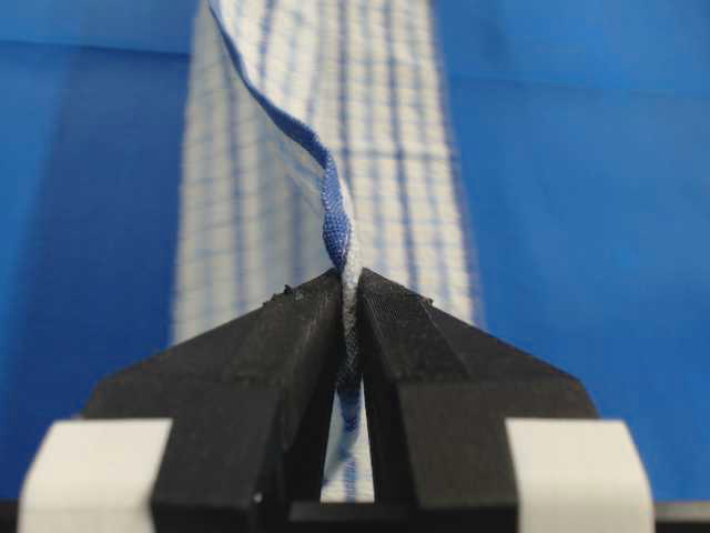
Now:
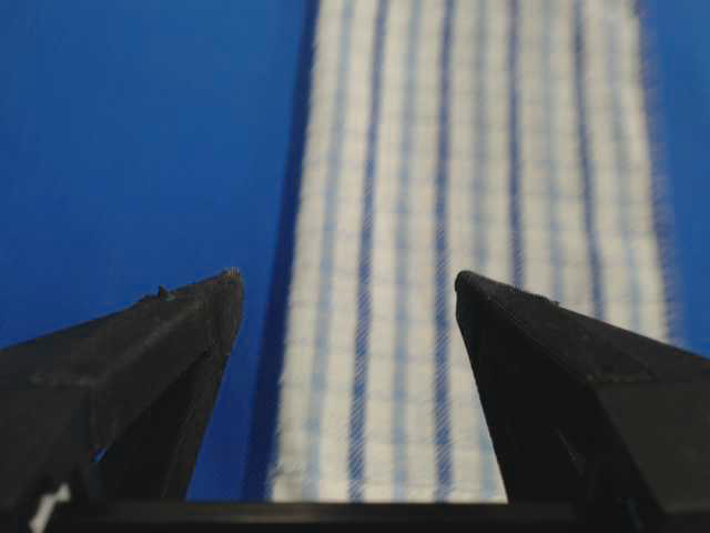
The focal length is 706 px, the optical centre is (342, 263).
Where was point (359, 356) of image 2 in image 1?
hidden
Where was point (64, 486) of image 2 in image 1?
on the gripper
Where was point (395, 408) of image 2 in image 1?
hidden
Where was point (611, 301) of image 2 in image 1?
hidden
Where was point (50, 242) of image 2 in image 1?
out of view
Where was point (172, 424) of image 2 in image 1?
on the gripper
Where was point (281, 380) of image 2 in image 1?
hidden
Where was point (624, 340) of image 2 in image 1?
on the gripper
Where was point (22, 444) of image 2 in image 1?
on the gripper
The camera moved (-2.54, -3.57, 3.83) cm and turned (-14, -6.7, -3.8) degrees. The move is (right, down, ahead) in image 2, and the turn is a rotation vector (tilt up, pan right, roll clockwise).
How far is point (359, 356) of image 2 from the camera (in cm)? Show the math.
Match in image 1: hidden, so can't triangulate
Estimated depth ≈ 23.6 cm
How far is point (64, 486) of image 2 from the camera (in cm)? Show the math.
Match in image 1: it moves with the camera, so can't triangulate
Estimated depth ≈ 8.8 cm
